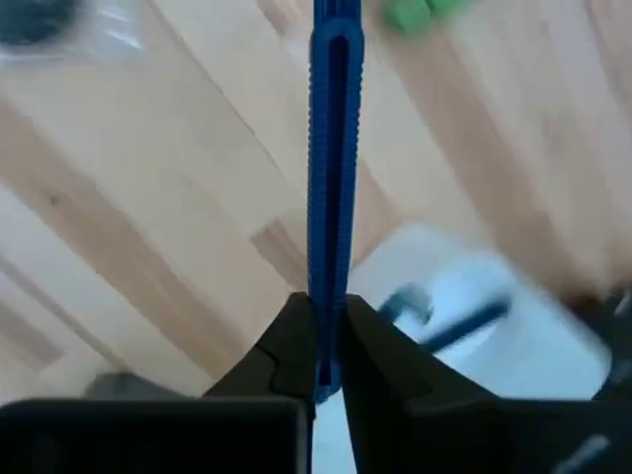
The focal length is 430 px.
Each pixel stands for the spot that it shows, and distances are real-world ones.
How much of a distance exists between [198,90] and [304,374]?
21.2cm

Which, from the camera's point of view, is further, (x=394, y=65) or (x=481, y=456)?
(x=394, y=65)

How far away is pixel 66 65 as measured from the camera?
0.719 ft

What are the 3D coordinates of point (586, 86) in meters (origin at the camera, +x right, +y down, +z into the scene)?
(0.172, -0.096, 0.283)

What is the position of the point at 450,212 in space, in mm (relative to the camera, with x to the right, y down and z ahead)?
(91, -16, 296)

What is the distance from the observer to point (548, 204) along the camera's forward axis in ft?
1.015

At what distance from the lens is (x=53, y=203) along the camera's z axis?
0.797ft

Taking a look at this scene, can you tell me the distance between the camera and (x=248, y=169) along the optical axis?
0.259 m

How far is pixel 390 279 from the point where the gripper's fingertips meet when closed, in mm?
200

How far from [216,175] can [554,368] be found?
0.284 metres

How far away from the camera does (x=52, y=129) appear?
229 millimetres

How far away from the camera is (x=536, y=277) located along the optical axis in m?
0.330

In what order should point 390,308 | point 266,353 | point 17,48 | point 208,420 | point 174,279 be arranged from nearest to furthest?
point 208,420, point 266,353, point 17,48, point 174,279, point 390,308

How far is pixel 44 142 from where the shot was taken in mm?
230

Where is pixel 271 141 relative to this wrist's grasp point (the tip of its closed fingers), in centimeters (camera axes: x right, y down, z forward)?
(-3.0, -7.6, 14.7)

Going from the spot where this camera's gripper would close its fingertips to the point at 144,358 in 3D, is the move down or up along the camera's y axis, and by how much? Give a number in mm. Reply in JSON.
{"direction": "down", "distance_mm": 67}

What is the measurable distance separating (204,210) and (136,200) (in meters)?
0.041

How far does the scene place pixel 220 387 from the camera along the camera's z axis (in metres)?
0.060

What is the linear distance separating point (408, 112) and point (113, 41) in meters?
0.173

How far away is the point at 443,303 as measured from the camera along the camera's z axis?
31.8cm

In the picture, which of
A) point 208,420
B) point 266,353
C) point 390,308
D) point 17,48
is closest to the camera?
point 208,420

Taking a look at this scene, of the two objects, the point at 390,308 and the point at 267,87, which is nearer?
the point at 267,87

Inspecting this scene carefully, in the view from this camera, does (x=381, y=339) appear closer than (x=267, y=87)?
Yes

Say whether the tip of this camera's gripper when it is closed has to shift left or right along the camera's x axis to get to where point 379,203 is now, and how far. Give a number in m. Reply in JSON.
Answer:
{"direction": "right", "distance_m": 0.038}

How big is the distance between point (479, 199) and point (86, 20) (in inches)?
10.24

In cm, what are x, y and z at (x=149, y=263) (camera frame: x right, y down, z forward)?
(-10.7, 1.7, 26.8)

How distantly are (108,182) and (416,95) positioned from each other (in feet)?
0.630
